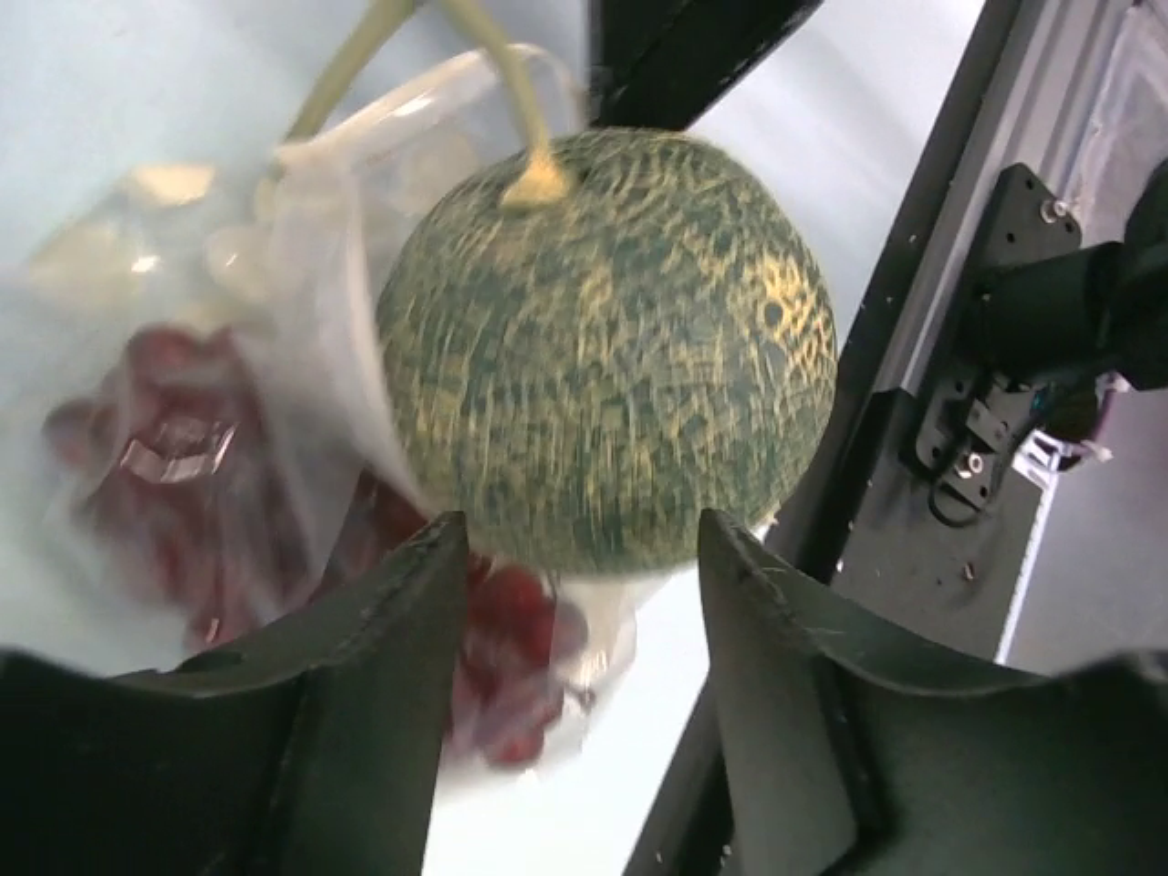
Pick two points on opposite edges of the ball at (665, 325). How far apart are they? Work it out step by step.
True size ≈ 10.2 cm
Edge pixels: (433, 507), (792, 228)
Size in the image = √((792 − 433)² + (507 − 228)²) = 455 px
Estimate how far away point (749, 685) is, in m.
0.10
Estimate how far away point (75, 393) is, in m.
0.21
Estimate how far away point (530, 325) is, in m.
0.14
